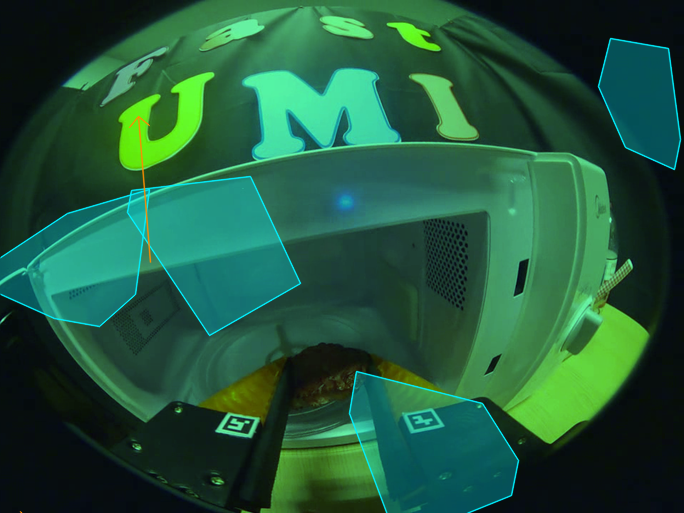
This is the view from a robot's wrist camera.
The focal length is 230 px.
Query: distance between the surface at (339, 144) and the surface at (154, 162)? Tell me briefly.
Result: Estimated: 437 millimeters.
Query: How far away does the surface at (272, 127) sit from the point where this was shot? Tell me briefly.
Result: Approximately 417 millimeters.
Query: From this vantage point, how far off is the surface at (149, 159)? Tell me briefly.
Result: Around 359 millimeters.
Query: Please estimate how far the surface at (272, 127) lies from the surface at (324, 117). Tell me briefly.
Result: Roughly 118 millimeters.
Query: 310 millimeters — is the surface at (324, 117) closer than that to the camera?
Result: no
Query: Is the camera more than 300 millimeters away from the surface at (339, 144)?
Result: yes
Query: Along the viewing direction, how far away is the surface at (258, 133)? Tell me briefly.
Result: Depth: 414 millimeters.
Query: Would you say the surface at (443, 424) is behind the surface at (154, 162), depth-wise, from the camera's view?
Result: no
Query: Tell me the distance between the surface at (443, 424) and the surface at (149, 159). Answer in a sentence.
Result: I get 665 millimeters.
